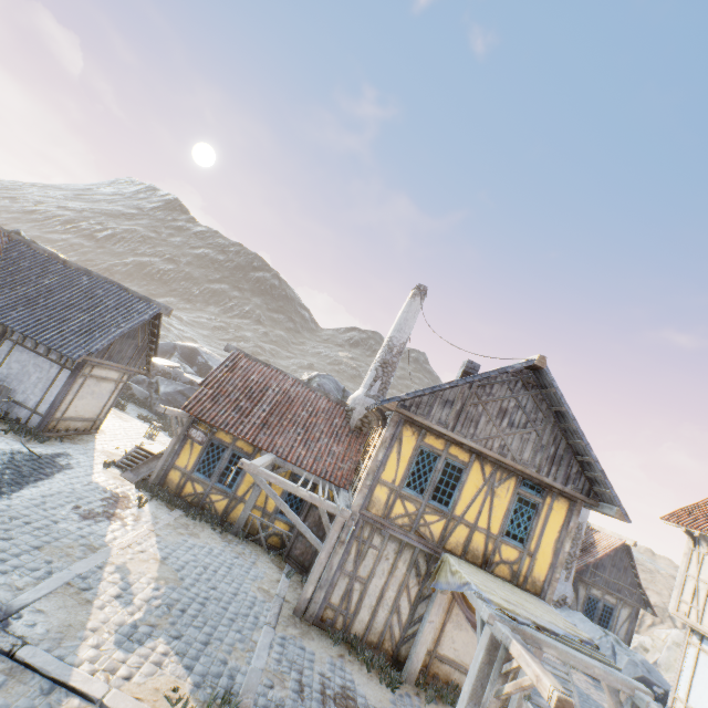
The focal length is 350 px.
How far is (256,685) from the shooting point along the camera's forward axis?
651 cm

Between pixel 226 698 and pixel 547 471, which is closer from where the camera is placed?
pixel 226 698

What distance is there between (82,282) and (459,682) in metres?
18.7

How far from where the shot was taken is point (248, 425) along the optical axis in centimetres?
1288

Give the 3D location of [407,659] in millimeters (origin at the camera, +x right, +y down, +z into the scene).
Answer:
(1352, 7709, 8922)

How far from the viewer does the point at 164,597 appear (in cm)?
759

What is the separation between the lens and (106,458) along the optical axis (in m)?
13.2

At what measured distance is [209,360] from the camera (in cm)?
3638

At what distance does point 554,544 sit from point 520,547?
0.97 m

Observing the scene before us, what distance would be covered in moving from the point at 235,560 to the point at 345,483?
4091 mm

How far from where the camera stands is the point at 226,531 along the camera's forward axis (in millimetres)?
11953

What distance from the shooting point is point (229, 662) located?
6750 mm

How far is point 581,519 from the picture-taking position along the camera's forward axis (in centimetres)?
1959

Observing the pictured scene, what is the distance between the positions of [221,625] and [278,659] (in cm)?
139

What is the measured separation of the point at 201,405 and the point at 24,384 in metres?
6.22

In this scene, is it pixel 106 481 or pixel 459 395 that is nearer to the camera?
pixel 459 395

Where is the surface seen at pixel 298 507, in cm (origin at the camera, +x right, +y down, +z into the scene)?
(-198, 543, 1255)

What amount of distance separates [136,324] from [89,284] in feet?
9.97

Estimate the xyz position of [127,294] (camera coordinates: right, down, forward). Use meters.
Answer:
(-9.48, -2.48, 14.84)

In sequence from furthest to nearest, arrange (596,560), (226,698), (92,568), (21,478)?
(596,560) > (21,478) > (92,568) > (226,698)

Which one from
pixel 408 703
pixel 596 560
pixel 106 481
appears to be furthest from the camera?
pixel 596 560

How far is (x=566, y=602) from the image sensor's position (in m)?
18.5

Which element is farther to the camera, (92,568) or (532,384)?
(532,384)
